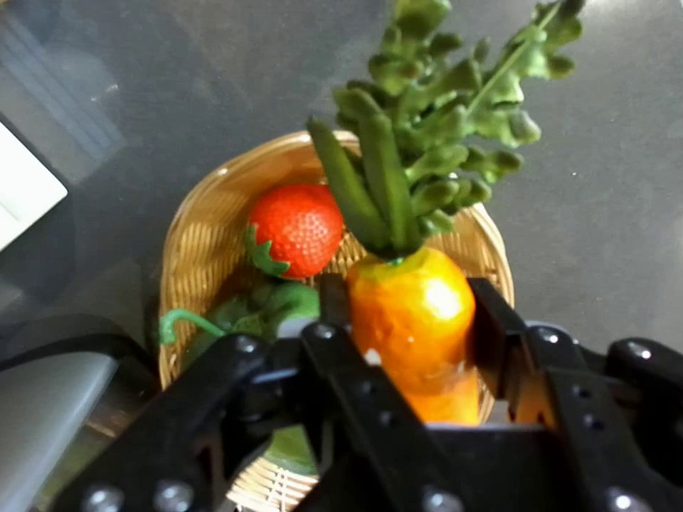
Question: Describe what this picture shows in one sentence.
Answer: A black robot gripper is positioned around an orange toy carrot with green leaves, above a wicker basket that also holds a toy strawberry and a green vegetable-like item.

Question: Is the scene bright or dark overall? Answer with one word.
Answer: Bright

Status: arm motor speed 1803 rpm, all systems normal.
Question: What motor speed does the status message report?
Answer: The reported motor speed is 1803 rpm.

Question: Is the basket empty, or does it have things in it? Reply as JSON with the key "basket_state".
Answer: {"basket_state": "has things in it"}

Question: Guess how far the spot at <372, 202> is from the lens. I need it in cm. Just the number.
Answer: 14.4

